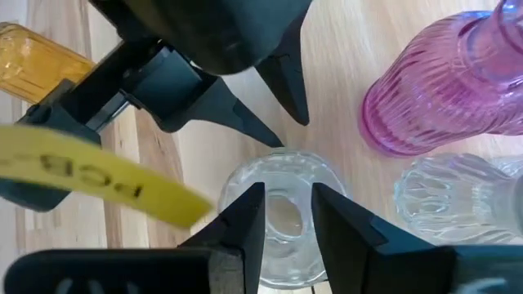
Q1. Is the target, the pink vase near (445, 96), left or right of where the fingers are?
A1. The pink vase near (445, 96) is positioned to the gripper's right.

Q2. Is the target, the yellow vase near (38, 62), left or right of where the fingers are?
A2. The yellow vase near (38, 62) is positioned to the gripper's left.

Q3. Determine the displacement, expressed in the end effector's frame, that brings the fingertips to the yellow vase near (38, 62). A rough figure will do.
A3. The fingertips will meet the yellow vase near (38, 62) after a gripper-frame move of 19 centimeters left, 5 centimeters up and 12 centimeters forward.

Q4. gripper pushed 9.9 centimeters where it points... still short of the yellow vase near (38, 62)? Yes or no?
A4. Yes

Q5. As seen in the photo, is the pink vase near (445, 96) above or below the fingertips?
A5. The pink vase near (445, 96) appears above the fingertips in the photo.

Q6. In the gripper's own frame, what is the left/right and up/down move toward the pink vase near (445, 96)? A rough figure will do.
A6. To line the gripper up with the pink vase near (445, 96) in its own frame, it should move 7 centimeters right and 3 centimeters up.

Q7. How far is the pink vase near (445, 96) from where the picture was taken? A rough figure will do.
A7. Measured from the camera, the pink vase near (445, 96) is 12 centimeters away.

